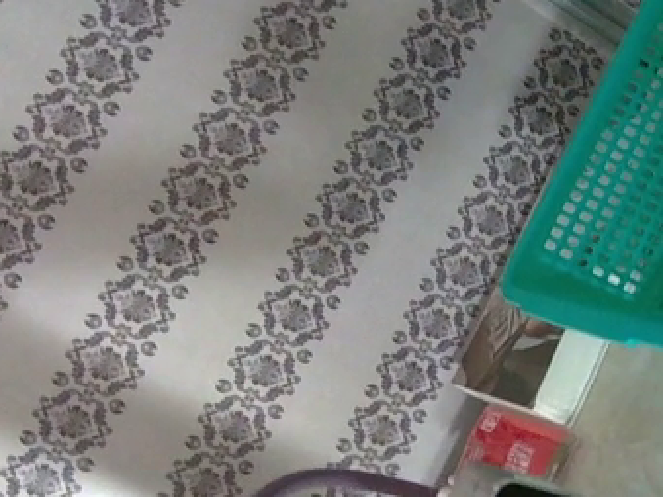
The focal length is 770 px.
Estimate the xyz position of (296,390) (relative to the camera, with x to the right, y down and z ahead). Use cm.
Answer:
(-3.4, 13.7, 74.6)

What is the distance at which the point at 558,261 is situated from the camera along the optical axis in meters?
0.570

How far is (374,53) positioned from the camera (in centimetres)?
76.5

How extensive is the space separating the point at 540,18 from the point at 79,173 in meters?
0.489

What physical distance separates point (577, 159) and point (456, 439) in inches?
13.04

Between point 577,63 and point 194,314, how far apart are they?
1.556 ft

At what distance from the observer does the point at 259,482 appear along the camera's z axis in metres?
0.738

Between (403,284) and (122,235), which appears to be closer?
(122,235)

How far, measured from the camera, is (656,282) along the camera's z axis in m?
0.563

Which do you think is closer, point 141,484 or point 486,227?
point 141,484

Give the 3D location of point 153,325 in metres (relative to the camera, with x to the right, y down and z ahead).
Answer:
(-0.165, 0.072, 0.721)

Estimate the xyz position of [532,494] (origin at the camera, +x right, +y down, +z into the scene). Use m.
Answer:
(0.059, 0.072, 0.223)

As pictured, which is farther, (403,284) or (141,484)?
(403,284)

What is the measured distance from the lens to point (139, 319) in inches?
28.30

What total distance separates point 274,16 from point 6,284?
1.153ft

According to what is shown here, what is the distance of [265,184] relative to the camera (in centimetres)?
74.3

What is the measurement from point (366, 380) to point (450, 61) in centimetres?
33.2

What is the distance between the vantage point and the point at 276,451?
741 mm

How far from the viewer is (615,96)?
0.575 meters

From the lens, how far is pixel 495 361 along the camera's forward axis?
67.2cm

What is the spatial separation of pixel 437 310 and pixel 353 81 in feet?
0.796
